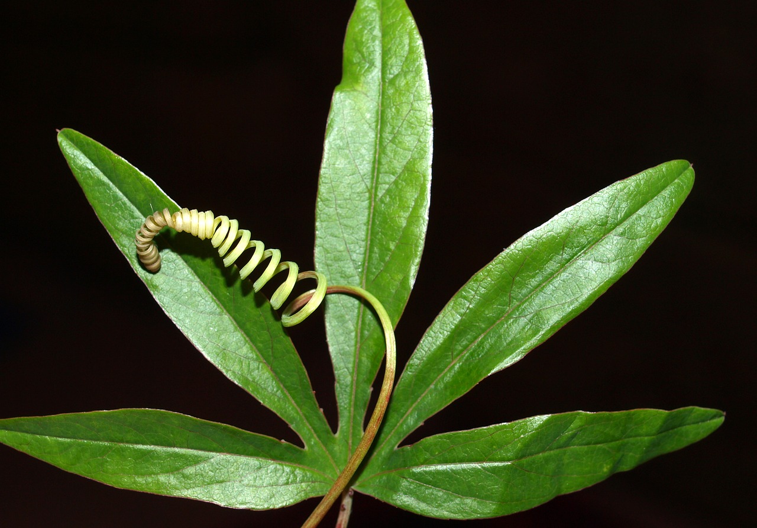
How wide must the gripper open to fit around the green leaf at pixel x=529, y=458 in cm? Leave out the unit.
1.2
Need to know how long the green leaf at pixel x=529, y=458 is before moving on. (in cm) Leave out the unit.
5.3
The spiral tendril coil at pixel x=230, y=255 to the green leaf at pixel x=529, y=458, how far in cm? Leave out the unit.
5.1
